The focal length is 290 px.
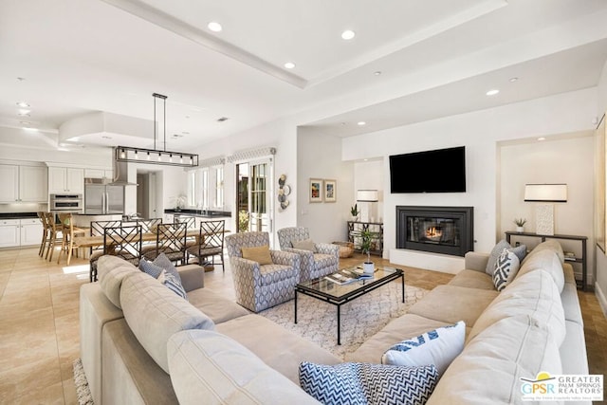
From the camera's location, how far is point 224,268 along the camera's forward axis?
537 cm

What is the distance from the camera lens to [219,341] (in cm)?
103

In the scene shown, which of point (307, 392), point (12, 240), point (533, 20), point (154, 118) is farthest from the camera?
point (12, 240)

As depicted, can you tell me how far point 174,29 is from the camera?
2902mm

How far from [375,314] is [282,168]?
144 inches

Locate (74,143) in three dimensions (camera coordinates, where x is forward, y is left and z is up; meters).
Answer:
(6.75, 5.37, 1.38)

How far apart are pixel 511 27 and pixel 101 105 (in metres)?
6.22

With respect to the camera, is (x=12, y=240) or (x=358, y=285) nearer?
(x=358, y=285)

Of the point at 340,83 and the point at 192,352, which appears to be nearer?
the point at 192,352

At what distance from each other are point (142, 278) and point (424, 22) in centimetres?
337

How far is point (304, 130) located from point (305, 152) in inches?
17.5

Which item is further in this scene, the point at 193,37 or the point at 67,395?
the point at 193,37

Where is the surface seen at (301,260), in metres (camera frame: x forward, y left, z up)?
(4.09, 0.03, -0.82)

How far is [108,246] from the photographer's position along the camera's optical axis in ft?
14.3

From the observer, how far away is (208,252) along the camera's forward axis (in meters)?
5.13

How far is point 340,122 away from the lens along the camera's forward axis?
5.50 m

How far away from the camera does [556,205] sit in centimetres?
454

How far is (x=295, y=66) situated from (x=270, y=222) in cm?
349

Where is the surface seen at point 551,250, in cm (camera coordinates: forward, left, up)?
(265, -228, -45)

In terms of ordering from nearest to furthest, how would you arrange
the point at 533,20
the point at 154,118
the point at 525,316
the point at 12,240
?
the point at 525,316, the point at 533,20, the point at 154,118, the point at 12,240

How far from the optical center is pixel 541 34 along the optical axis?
9.89 ft

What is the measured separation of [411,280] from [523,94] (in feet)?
10.5

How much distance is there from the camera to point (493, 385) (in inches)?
29.8
